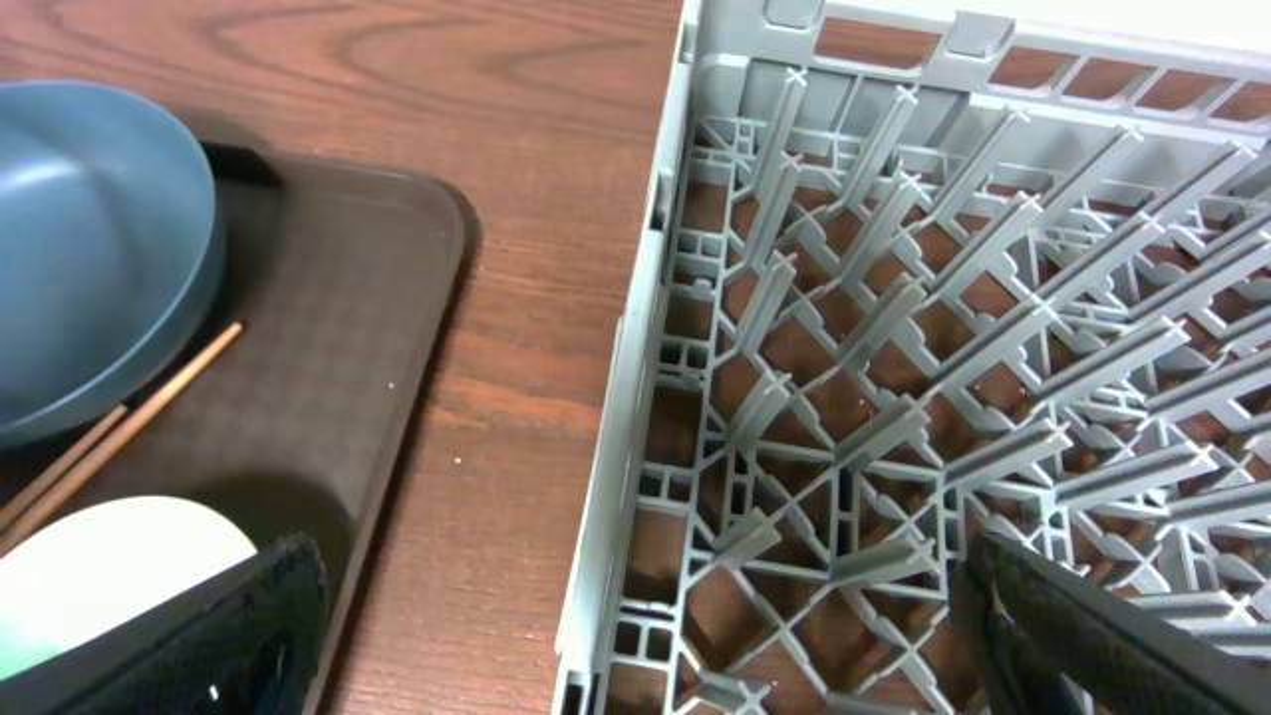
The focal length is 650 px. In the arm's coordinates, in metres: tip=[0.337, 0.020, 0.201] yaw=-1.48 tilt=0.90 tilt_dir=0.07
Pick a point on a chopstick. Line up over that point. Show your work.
Chopstick: at (60, 493)
Spot straight below the gripper: (615, 641)
Offset right in the image ≈ -0.256 m
Offset up in the image ≈ 0.060 m
Image right, in the arm's axes = (cos(yaw), sin(yaw)) = (cos(-1.48), sin(-1.48)) = (0.091, -0.996)
Image up, in the arm's axes = (-sin(yaw), cos(yaw)) = (0.996, 0.091)
Move = offset right × image right + offset up × image up = -0.256 × (0.091, -0.996) + 0.060 × (0.996, 0.091) = (0.036, 0.260) m
Goal = tip + move = (0.337, 0.020) + (0.036, 0.260) = (0.373, 0.280) m
Length of the move = √(0.036² + 0.260²) = 0.262 m
Lined up before the move (within 0.02 m)? 0.262 ≥ 0.02, so no
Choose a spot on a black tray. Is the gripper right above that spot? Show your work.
Black tray: at (271, 445)
Spot straight below the gripper: (615, 641)
Offset right in the image ≈ -0.169 m
Offset up in the image ≈ 0.088 m
Image right, in the arm's axes = (cos(yaw), sin(yaw)) = (cos(-1.48), sin(-1.48)) = (0.091, -0.996)
Image up, in the arm's axes = (-sin(yaw), cos(yaw)) = (0.996, 0.091)
Move = offset right × image right + offset up × image up = -0.169 × (0.091, -0.996) + 0.088 × (0.996, 0.091) = (0.072, 0.176) m
Goal = tip + move = (0.337, 0.020) + (0.072, 0.176) = (0.409, 0.196) m
Length of the move = √(0.072² + 0.176²) = 0.190 m
Lined up (within 0.02 m)? 0.190 ≥ 0.02, so no
